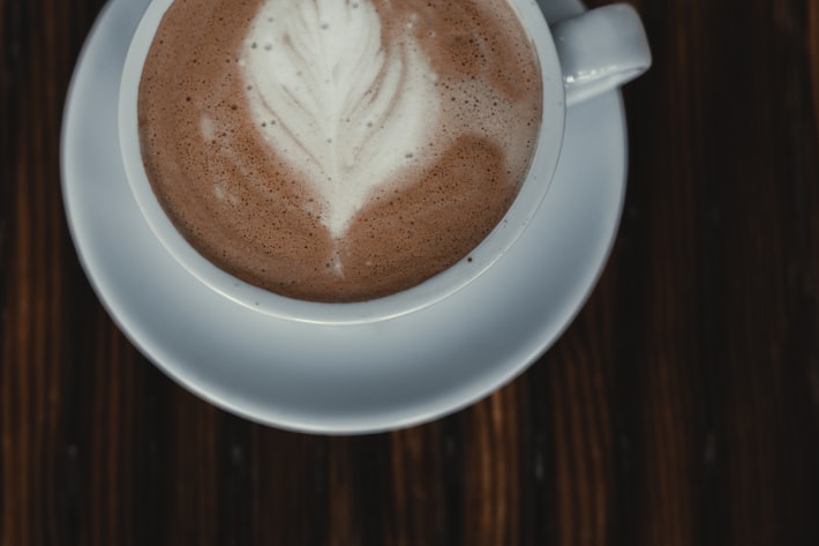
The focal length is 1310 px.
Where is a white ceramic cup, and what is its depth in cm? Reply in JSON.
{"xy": [561, 61], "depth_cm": 31.7}
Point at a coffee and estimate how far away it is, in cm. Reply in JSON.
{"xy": [338, 107], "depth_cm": 32.5}
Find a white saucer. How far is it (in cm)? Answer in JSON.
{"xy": [338, 353], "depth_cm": 33.8}
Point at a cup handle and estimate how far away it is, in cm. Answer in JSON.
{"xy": [600, 51], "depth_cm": 31.3}
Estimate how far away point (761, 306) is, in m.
0.370
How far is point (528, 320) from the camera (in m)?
0.336
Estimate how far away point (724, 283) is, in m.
0.370
